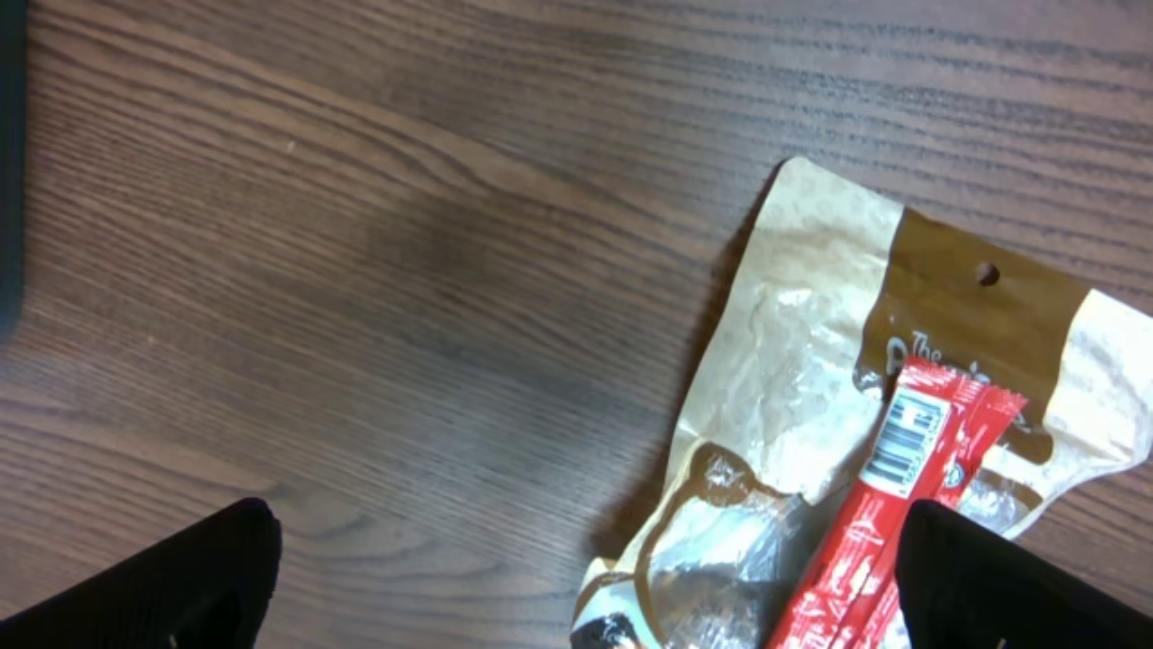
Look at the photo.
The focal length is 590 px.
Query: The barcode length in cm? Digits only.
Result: 3.2
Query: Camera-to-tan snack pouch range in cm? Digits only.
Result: 19.0
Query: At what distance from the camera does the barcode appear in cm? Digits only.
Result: 17.4
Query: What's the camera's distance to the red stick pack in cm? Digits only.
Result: 17.3
